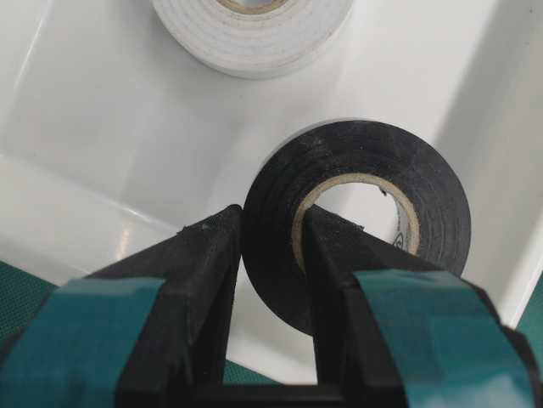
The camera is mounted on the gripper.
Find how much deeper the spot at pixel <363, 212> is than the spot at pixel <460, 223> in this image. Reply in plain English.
The gap is 75 mm.

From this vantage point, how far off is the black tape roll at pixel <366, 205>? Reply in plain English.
The black tape roll at pixel <366, 205> sits about 212 mm away.

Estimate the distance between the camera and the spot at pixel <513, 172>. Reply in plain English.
Approximately 188 mm.

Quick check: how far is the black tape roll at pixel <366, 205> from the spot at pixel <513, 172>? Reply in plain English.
Straight line: 54 mm.

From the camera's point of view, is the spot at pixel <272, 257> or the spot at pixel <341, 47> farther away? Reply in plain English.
The spot at pixel <341, 47>, by depth.

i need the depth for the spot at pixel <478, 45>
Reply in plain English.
The camera is 207 mm from the spot at pixel <478, 45>.

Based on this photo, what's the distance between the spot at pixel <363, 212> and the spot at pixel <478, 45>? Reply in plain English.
Estimated: 78 mm.

